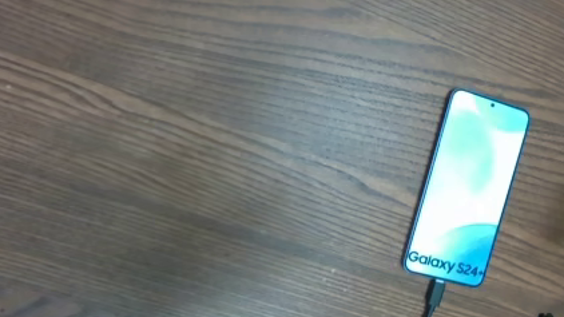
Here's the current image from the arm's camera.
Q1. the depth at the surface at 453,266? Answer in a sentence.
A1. It's 34.9 cm away.

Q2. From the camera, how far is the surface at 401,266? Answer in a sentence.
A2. The camera is 35.3 cm from the surface at 401,266.

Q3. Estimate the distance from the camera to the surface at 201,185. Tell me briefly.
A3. Around 34.0 cm.

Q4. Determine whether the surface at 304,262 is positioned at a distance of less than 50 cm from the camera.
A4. Yes

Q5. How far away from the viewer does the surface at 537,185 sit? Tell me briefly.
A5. 36.3 cm or so.

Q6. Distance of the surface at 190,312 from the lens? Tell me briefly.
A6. 34.0 cm from the camera.

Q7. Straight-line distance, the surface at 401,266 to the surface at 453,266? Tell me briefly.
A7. Around 4.4 cm, point to point.

